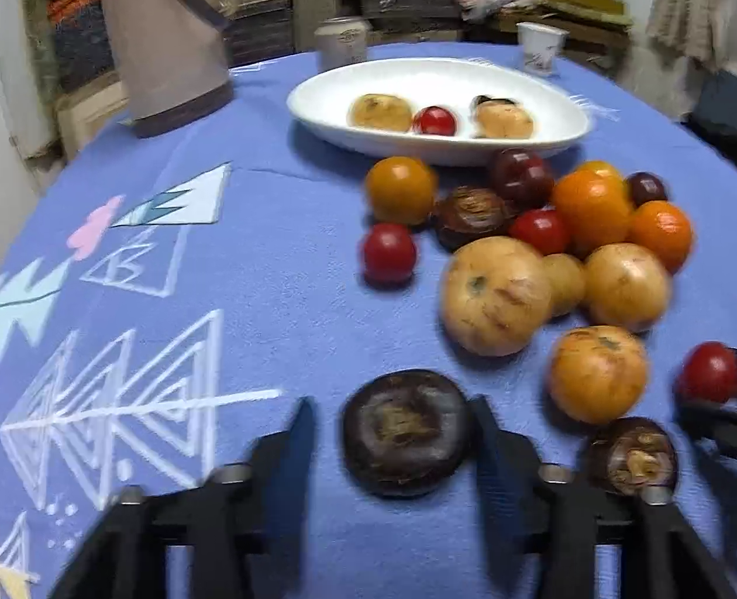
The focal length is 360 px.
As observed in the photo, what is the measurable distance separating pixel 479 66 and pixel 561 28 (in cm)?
128.2

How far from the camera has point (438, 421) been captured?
0.10 m

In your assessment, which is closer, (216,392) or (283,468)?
(283,468)

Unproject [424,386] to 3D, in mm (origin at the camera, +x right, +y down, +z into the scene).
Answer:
(17, 27, 108)

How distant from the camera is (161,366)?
0.478 ft

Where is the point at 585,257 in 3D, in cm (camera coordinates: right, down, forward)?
(10.9, -2.3, 15.8)

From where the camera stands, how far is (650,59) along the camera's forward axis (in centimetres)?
98.8

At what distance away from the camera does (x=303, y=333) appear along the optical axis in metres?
0.15

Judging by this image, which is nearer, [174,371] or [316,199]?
[174,371]

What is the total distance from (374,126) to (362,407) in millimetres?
184

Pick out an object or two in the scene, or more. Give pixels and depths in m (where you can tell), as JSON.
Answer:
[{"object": "can", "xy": [343, 42], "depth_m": 0.349}, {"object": "beige jug", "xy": [165, 33]}, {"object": "tomato", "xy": [710, 372]}, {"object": "paper cup", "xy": [542, 48], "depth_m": 0.406}, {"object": "dark brown round fruit", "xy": [407, 432], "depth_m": 0.099}, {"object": "white oval dish", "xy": [571, 134]}]

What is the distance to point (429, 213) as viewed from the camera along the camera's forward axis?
0.18 m

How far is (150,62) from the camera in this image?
1.014 ft

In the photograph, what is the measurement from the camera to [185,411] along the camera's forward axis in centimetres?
13.0

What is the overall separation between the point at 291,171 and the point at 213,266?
0.10 meters

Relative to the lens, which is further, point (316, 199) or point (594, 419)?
point (316, 199)

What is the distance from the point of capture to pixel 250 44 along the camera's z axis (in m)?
1.08

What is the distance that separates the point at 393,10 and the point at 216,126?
1185 millimetres
